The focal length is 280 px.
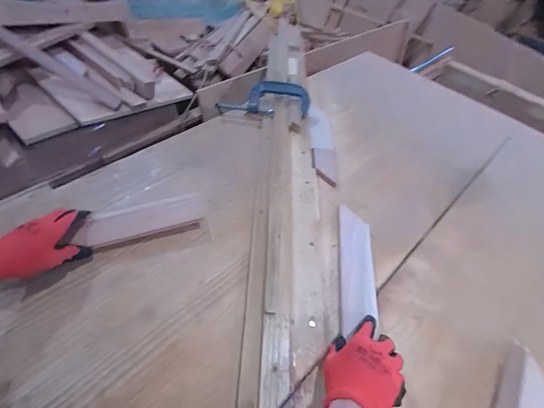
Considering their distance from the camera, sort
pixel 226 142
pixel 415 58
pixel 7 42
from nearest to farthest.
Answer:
1. pixel 226 142
2. pixel 7 42
3. pixel 415 58

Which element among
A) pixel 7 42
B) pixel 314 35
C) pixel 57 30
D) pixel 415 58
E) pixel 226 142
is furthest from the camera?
pixel 415 58

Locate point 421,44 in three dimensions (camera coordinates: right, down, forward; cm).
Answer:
(116.6, -124.0, 220.6)

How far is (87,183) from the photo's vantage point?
63.8 cm

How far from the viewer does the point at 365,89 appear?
1253mm

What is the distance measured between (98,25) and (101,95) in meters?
0.582

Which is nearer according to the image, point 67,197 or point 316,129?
point 67,197

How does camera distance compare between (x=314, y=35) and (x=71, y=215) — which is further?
(x=314, y=35)

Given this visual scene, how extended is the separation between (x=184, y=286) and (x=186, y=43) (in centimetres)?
134.6

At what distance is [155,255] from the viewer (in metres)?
0.540

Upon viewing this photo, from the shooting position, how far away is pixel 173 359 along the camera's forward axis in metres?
0.436

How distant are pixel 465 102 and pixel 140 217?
1.349 m

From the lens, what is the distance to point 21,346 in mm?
432

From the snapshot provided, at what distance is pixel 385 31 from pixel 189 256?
1.821 meters

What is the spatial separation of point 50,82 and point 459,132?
1572 mm

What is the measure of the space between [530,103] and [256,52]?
4.411 ft

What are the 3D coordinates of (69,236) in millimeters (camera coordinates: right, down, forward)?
(-357, 58, 499)

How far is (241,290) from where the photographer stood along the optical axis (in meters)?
0.508

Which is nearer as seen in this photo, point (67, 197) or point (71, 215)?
point (71, 215)

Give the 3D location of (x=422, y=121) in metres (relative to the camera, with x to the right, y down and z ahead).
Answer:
(0.715, -0.393, 1.349)

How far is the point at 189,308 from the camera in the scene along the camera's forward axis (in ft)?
1.594

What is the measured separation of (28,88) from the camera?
34.27 inches

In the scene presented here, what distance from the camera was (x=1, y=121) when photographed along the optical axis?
80.0 centimetres
